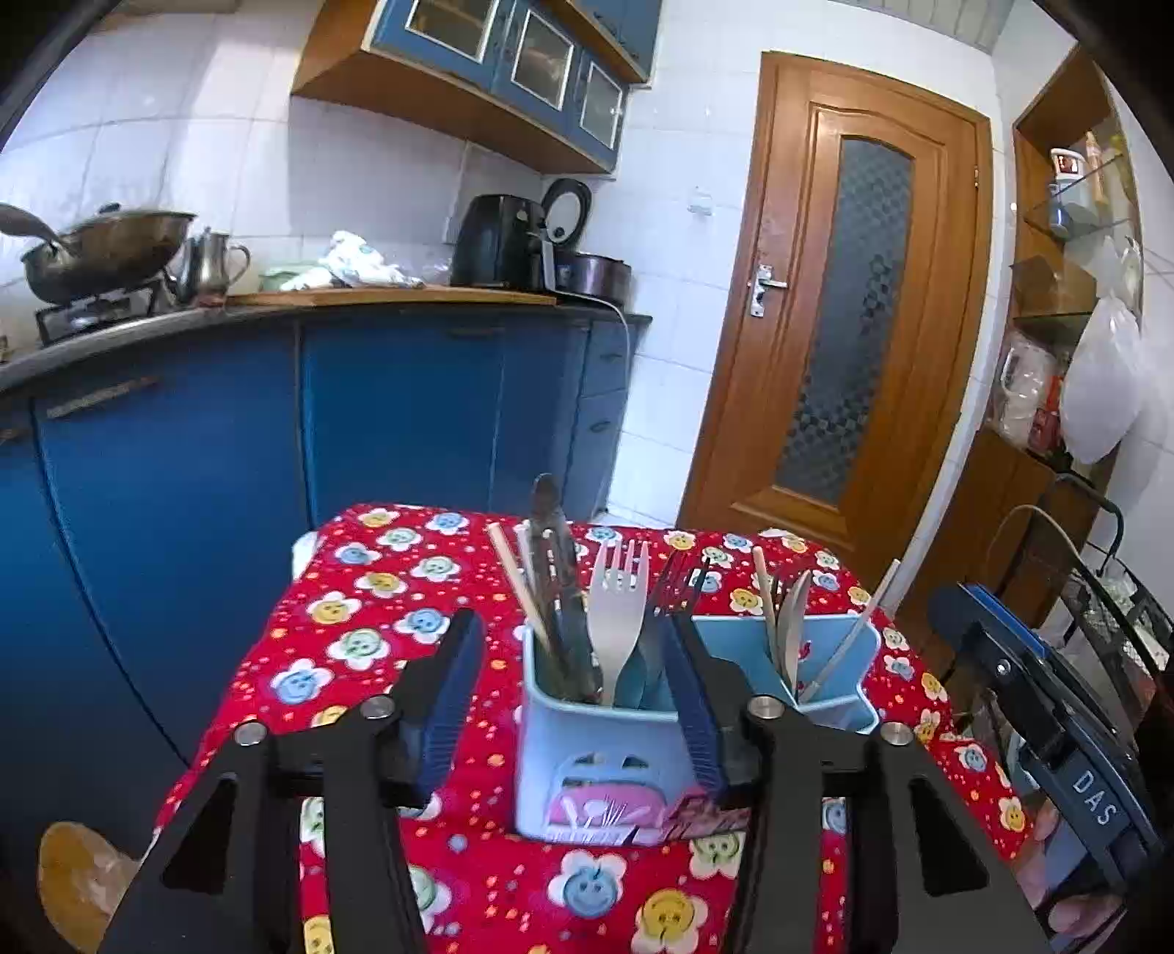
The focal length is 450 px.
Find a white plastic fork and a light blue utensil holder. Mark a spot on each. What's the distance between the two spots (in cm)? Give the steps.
White plastic fork: pixel (621, 610), depth: about 19.6 cm
Light blue utensil holder: pixel (588, 764), depth: about 15.8 cm
Difference across the image: about 5.8 cm
Depth difference = 19.6 - 15.8 = 3.8 cm
Total distance = sqrt(difference across the image^2 + depth difference^2) = sqrt(5.8^2 + 3.8^2) = 6.9 cm
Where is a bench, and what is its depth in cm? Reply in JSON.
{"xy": [353, 646], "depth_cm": 27.4}
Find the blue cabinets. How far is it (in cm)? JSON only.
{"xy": [288, 439], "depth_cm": 53.0}
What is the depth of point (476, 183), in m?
1.17
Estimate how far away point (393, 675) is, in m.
0.26
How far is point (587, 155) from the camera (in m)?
1.15
